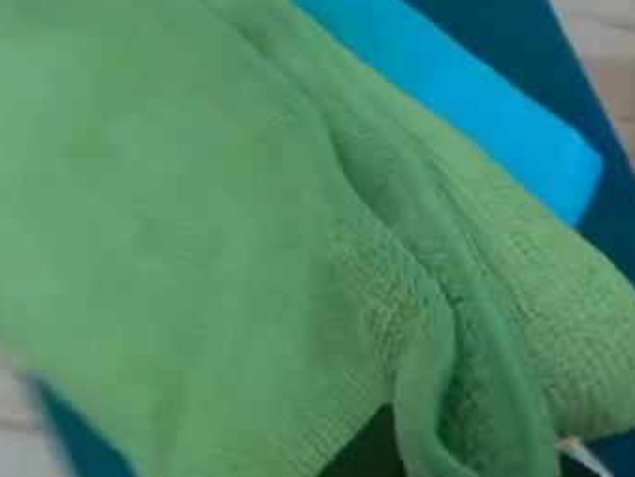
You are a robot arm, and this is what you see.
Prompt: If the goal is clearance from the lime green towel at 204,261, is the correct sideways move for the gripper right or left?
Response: right

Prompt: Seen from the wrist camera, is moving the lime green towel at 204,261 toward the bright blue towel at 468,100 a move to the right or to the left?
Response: right

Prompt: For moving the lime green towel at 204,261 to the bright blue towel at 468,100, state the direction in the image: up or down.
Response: up

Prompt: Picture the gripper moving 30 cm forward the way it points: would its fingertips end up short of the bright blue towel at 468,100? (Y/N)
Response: N

